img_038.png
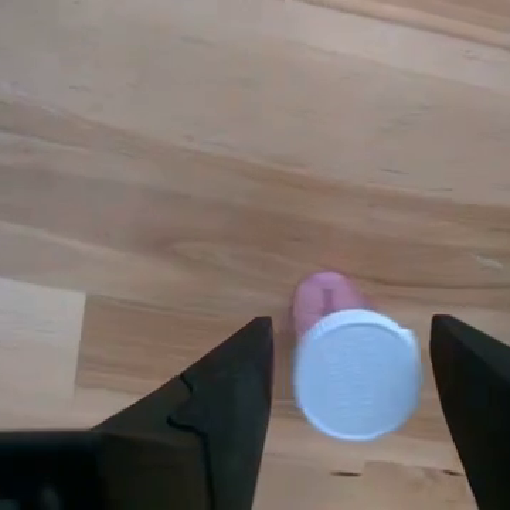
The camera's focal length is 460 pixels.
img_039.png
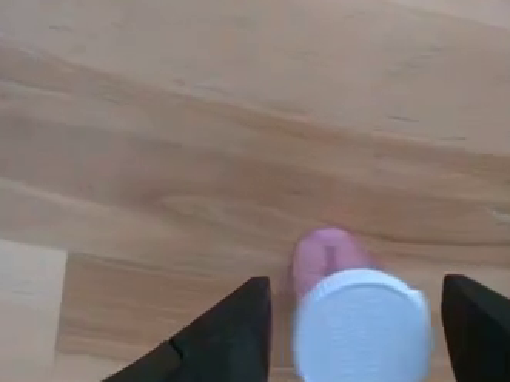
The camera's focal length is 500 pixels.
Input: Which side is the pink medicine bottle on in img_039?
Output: Right
